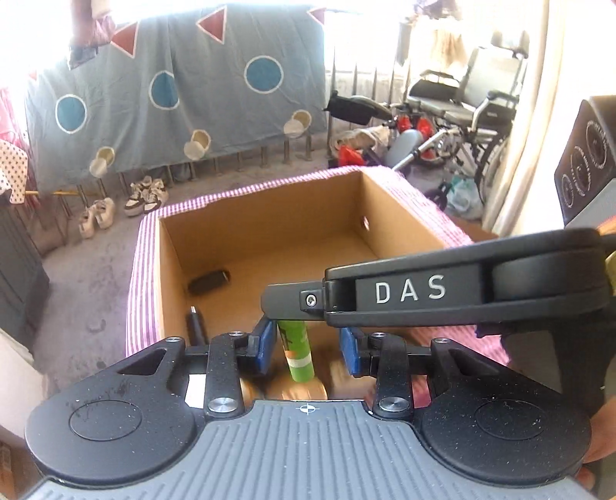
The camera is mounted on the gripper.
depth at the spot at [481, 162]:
112 cm
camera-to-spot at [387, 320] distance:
8 cm
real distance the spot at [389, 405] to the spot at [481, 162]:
139 cm
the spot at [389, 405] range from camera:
6 cm
